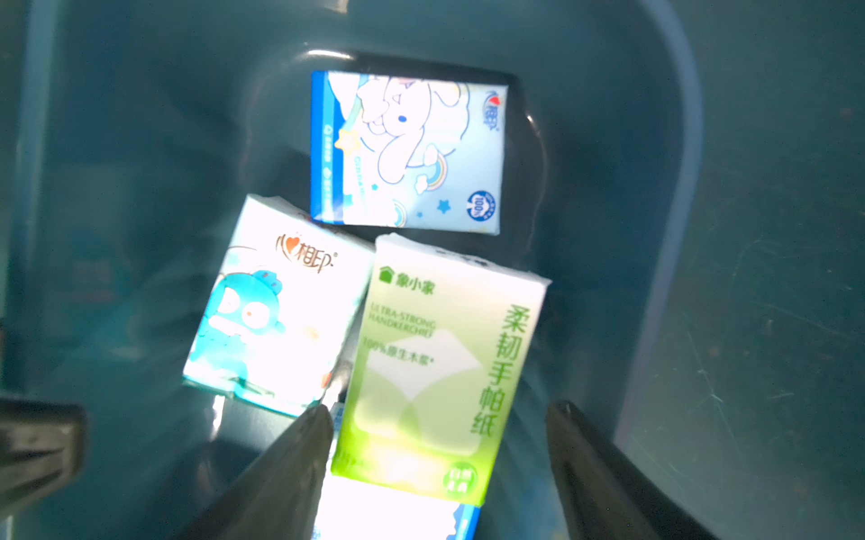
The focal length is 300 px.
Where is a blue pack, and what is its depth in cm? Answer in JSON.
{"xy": [407, 149], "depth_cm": 11.0}
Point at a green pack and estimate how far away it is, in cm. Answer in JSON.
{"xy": [452, 310], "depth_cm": 8.8}
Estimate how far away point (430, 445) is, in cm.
9.0
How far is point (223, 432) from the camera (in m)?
0.149
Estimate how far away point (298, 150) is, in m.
0.134
